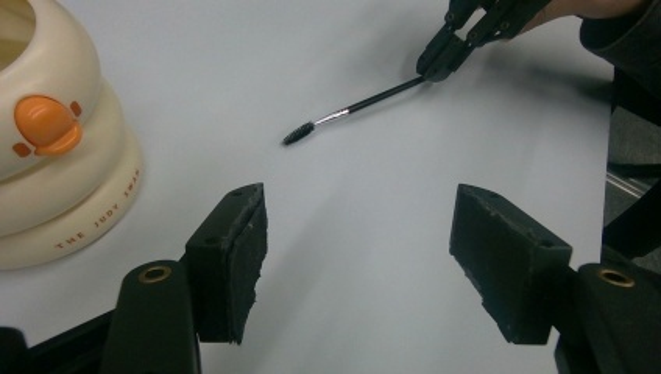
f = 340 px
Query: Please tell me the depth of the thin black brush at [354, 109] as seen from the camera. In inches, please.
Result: 10.5 inches
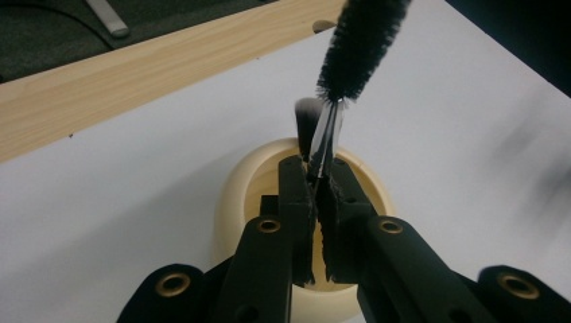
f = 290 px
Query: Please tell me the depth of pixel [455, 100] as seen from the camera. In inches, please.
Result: 15.2 inches
